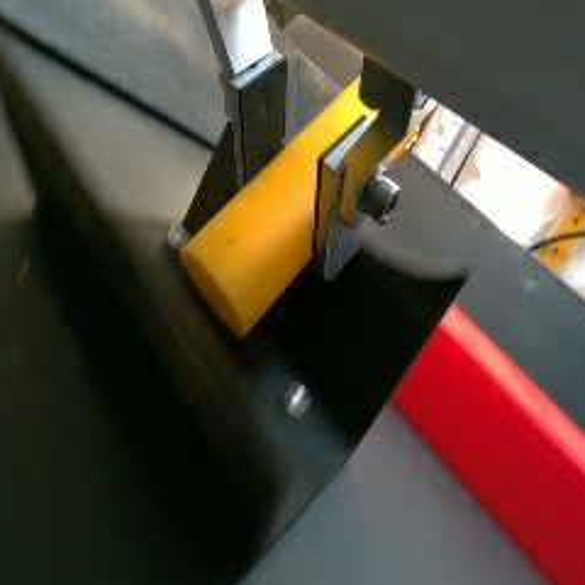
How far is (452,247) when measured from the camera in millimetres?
545

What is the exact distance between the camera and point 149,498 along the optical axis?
8.7cm

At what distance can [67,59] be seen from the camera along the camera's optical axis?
0.272 m

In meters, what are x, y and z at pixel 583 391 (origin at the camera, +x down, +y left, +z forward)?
(0.090, -0.355, 0.474)

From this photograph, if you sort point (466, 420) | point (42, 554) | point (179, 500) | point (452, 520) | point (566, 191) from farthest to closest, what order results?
point (566, 191) > point (466, 420) > point (452, 520) > point (179, 500) > point (42, 554)

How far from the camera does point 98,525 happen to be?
2.97 inches

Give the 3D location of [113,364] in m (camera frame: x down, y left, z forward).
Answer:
(0.016, 0.051, 0.107)

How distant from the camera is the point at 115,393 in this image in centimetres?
10.1

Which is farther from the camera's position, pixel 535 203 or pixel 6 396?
pixel 535 203

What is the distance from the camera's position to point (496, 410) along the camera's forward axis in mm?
222

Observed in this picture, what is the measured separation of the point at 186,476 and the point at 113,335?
41 millimetres

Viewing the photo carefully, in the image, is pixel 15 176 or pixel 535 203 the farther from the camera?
pixel 535 203

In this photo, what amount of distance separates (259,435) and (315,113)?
23.24 inches

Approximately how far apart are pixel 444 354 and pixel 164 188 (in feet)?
0.618

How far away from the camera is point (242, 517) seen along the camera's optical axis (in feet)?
0.315

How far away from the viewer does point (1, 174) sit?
13.3 cm

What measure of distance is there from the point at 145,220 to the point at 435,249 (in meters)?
0.468

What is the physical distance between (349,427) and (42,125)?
13.2 cm

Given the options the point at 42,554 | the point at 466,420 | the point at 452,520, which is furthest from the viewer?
the point at 466,420

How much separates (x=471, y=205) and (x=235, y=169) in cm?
46.6

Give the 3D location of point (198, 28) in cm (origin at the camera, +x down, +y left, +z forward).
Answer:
(-22.1, 10.5, 41.5)

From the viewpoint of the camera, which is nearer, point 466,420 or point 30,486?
point 30,486

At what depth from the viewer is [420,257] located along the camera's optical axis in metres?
0.556
